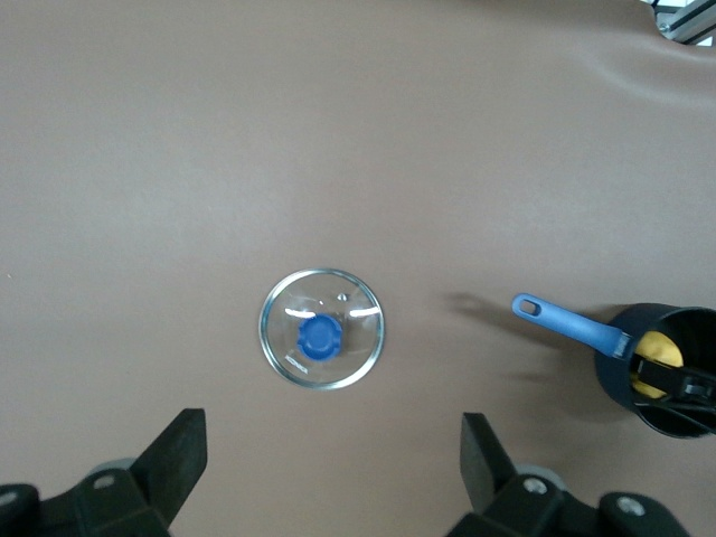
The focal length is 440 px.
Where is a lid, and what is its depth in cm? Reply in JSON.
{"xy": [321, 327], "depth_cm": 55.4}
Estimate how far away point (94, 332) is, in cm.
59.7
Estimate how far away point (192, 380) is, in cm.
60.7
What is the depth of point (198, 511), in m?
0.620
